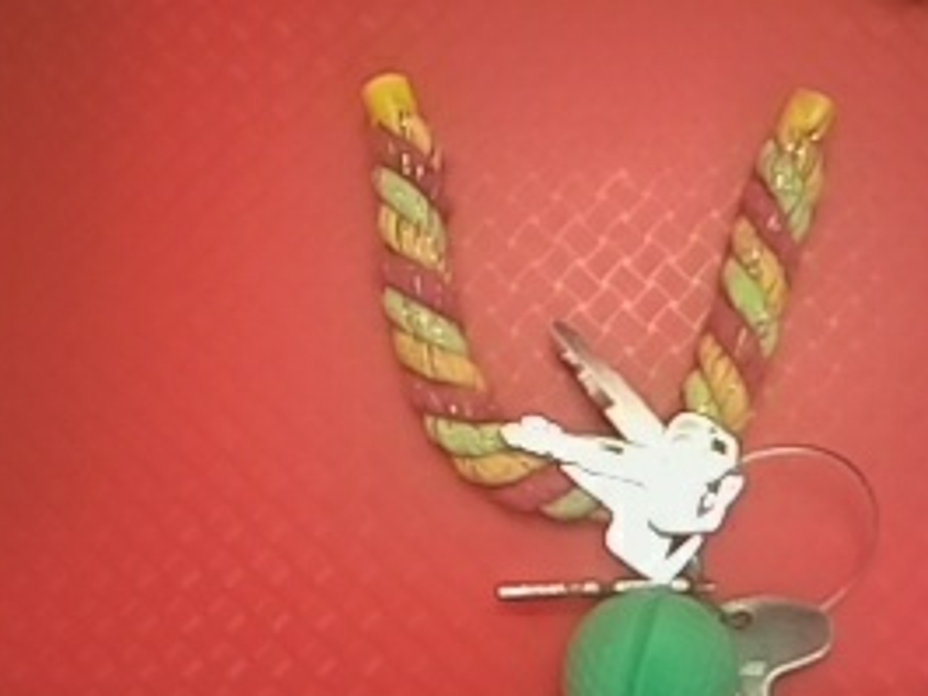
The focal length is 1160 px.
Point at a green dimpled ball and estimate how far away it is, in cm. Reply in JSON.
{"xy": [649, 676], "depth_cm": 24.9}
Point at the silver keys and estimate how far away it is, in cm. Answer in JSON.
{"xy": [653, 484], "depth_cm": 27.5}
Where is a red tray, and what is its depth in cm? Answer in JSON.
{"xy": [85, 29], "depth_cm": 28.8}
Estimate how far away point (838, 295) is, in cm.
29.4
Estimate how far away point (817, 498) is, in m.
0.289
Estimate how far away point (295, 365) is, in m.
0.285
